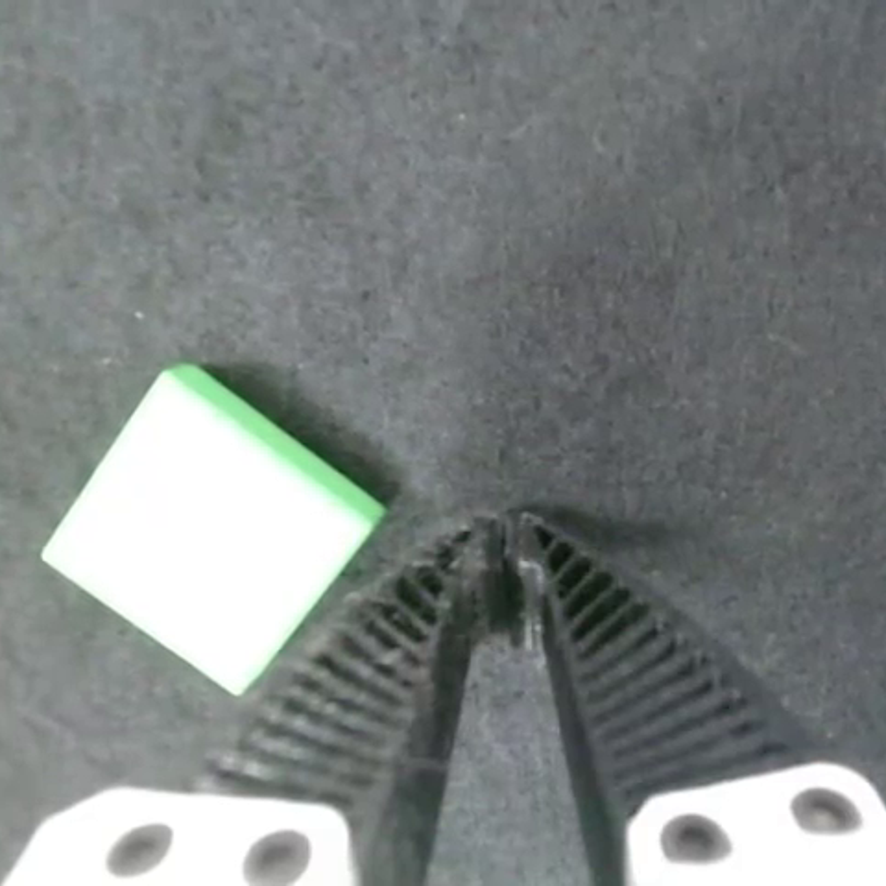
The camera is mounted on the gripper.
If the black cloth @ (778, 290) were pushed a little toward the right edge of the frame, would it get farther from the centre? Format: JSON
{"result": "yes"}
Suppose a robot must pull the green square, not push it, so it ends up further off-centre in the image. Which side of the green square should the gripper hold, right or left? Format: JSON
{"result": "left"}
